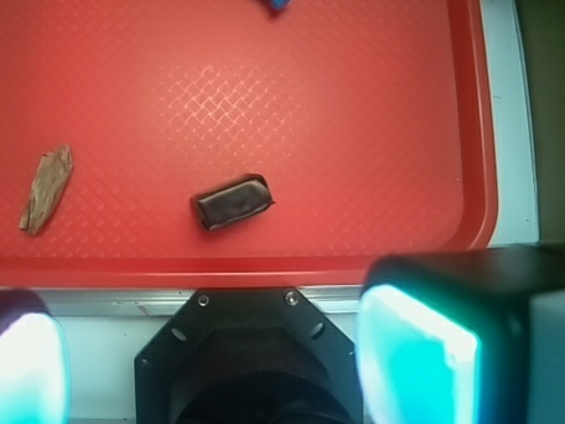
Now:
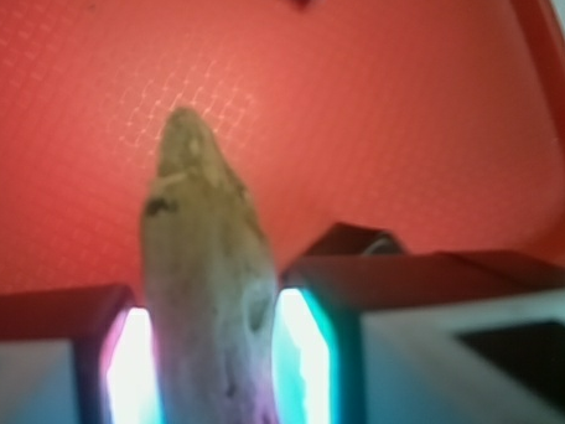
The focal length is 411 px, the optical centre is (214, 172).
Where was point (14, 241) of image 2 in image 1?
[26, 114]
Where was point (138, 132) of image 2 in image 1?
[130, 68]
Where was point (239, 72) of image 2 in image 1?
[212, 48]
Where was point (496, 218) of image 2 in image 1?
[383, 216]
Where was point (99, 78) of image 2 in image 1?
[116, 26]
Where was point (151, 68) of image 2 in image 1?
[153, 29]
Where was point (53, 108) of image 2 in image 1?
[81, 37]
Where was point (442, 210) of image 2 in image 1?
[338, 193]
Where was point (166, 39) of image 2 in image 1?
[169, 12]
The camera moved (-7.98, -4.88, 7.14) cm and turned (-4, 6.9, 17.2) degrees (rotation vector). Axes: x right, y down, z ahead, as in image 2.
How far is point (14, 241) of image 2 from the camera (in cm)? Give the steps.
Same point in image 1: (26, 114)
Lens distortion: small
Without the rotation = (26, 114) rotated by (4, -6.9, -17.2) degrees = (-53, 151)
Shift in y = 151 - 241 = -90 px
Pixels from centre = 151 - 172 = -21 px
Depth = (focal length × move down - pixels from centre × move ahead) / shift = (411 × (-4.88) - (-21) × 7.14) / (-90) = (-2005.68 - (-149.94)) / (-90) = -1855.74 / (-90) = 20.6 cm
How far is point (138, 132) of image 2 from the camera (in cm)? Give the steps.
Same point in image 1: (130, 68)
Lens distortion: small
Without the rotation = (130, 68) rotated by (4, -6.9, -17.2) degrees = (42, 72)
Shift in x = 42 - 138 = -96 px
Pixels from centre = 42 - 214 = -172 px
Depth = (focal length × move right - pixels from centre × move ahead) / shift = (411 × (-7.98) - (-172) × 7.14) / (-96) = (-3279.78 - (-1228.08)) / (-96) = -2051.7 / (-96) = 21.4 cm
